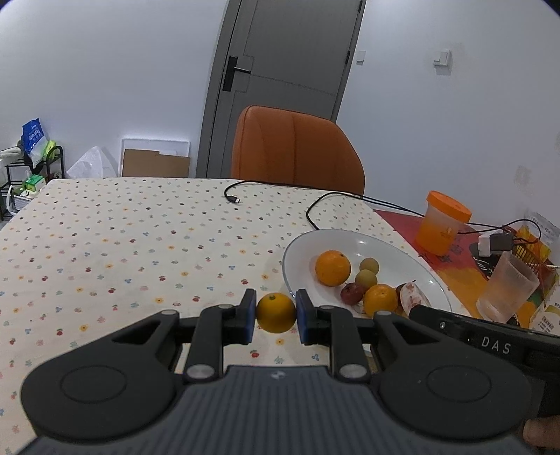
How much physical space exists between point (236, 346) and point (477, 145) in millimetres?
1001

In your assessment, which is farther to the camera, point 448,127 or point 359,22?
point 359,22

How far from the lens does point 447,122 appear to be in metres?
0.82

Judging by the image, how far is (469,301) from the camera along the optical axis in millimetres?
332

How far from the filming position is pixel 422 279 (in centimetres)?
29.8

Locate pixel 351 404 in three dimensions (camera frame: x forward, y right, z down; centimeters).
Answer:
(4.7, 1.6, 3.8)

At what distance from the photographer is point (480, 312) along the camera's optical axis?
1.009ft

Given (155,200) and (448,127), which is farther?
(448,127)

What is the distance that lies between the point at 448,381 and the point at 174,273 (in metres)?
0.26

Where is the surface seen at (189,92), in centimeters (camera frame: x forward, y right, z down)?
(135.2, -53.4, -85.7)

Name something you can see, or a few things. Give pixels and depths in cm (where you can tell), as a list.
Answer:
- orange leather chair (294, 147): 70.5 cm
- grey door (287, 53): 134.2 cm
- small round orange citrus fruit (275, 312): 12.6 cm
- black cable (308, 212)
- wide white ceramic plate (305, 252): 29.8 cm
- dark red fruit (351, 293): 26.2 cm

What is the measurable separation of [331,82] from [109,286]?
176.0cm

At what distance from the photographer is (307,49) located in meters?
1.35

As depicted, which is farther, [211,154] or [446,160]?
[211,154]

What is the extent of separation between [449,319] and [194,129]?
165.4 cm

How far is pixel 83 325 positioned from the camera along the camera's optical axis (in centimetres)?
17.0

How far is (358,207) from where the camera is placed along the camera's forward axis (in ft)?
1.81

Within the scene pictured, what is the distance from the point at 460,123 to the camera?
0.76 metres
